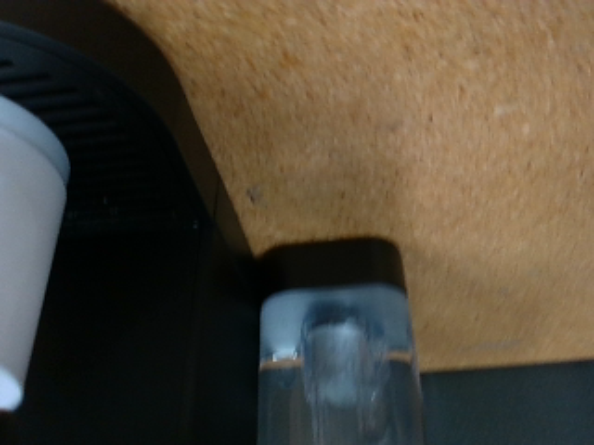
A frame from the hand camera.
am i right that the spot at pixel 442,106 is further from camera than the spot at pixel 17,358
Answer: yes
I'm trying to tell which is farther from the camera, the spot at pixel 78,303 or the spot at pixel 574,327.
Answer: spot at pixel 574,327
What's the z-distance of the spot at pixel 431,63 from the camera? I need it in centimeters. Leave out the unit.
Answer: 20.7
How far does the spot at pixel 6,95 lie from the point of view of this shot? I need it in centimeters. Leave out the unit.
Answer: 17.7
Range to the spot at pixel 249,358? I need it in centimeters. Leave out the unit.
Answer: 27.0
